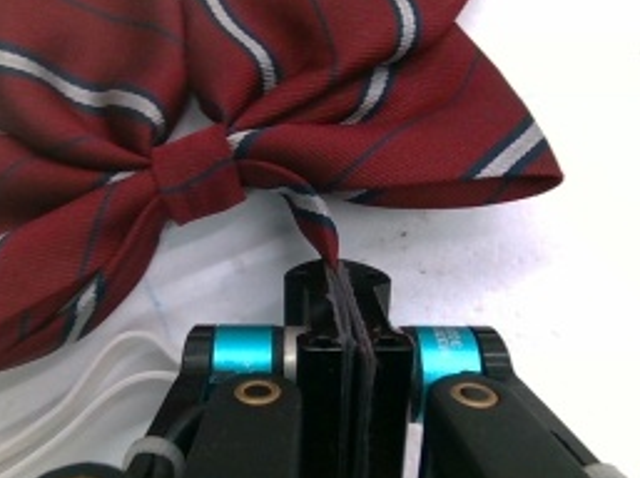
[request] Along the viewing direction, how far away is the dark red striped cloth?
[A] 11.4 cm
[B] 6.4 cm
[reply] A
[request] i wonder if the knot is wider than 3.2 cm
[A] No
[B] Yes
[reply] A
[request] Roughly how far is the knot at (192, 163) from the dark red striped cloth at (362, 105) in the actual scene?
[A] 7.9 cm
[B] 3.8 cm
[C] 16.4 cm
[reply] B
